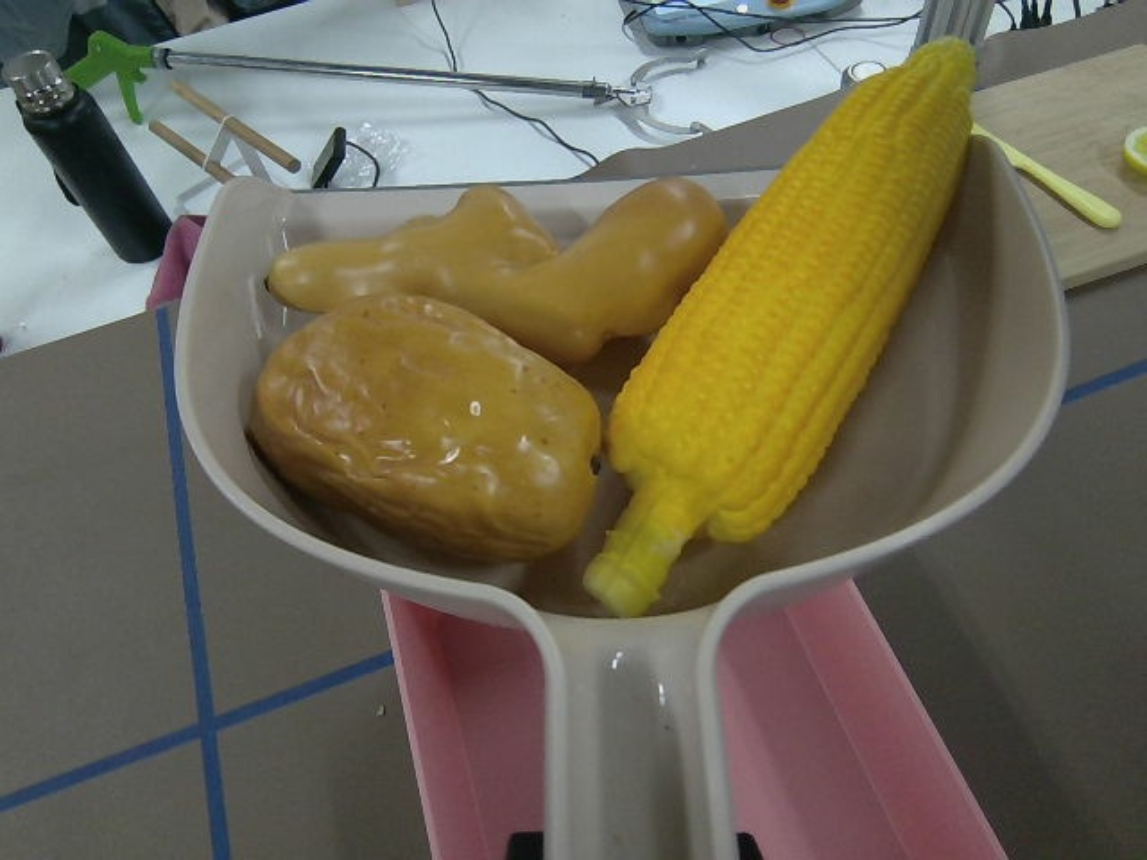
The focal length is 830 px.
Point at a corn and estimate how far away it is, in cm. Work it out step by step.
Location: (726, 416)
Endpoints: (704, 270), (865, 378)
Apparent span = sqrt((865 - 704)**2 + (378 - 270)**2) = 194 px
Real span ~ 4.5 cm
Distance = focal length * real span / apparent span = 830 * 4.5 / 194 = 19.3 cm
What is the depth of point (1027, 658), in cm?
50.8
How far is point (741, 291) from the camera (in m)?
0.190
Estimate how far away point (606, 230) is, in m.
0.210
